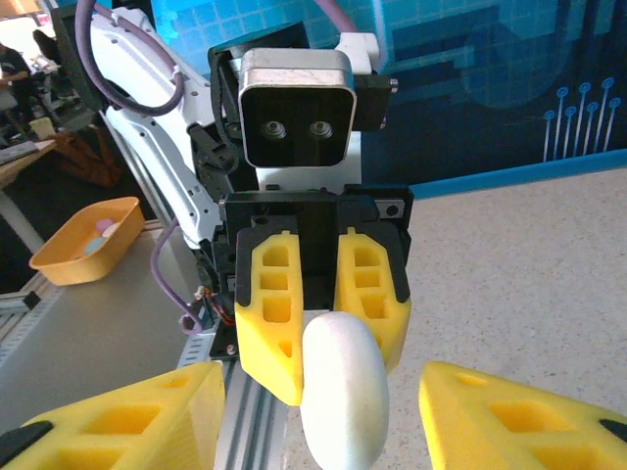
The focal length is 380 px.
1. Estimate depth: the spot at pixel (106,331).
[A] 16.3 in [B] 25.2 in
[B]
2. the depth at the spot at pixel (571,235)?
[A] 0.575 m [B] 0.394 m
[A]
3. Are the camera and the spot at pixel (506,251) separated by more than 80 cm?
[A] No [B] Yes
[A]
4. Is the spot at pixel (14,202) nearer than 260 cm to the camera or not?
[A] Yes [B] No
[A]
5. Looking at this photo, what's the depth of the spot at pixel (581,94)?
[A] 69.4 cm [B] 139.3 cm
[A]
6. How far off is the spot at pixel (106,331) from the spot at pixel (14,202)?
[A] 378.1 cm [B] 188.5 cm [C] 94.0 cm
[B]
